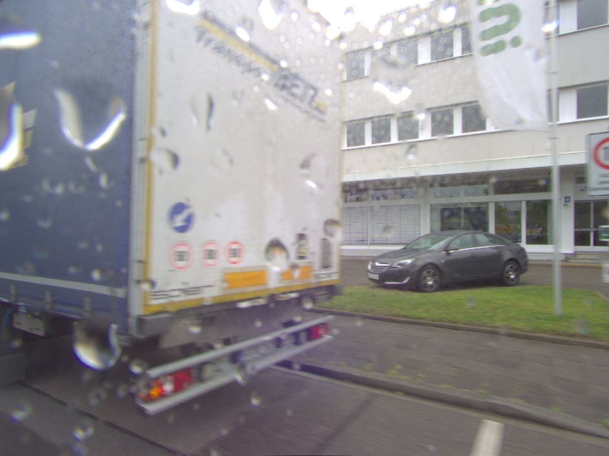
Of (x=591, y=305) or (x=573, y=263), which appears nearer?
(x=591, y=305)

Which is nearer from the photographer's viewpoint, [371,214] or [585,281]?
[585,281]

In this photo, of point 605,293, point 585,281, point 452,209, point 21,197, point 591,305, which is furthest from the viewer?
point 452,209

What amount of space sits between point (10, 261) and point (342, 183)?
311 centimetres

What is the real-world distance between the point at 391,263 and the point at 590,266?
10045mm

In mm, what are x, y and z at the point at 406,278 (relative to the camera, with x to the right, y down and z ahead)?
(2428, 1156, 8812)

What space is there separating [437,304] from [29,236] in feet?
21.4

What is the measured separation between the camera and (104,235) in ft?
7.84

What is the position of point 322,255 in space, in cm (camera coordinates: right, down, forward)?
(19, 28, 395)

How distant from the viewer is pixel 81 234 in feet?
8.31

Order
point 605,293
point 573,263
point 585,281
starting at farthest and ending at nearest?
point 573,263 > point 585,281 > point 605,293

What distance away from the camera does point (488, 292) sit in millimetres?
8532

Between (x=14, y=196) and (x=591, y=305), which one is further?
(x=591, y=305)

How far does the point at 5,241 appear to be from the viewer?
3240mm

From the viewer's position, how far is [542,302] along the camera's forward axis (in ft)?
24.5

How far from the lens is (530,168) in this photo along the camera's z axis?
14895 millimetres

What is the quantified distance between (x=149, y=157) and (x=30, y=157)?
157 centimetres

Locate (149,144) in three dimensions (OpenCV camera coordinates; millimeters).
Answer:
(-890, -462, 2171)

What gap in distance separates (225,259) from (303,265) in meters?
0.91

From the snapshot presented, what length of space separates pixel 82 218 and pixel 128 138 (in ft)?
2.23

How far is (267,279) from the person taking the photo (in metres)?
3.09

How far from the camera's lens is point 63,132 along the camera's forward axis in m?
2.72

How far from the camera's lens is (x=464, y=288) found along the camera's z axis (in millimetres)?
9644
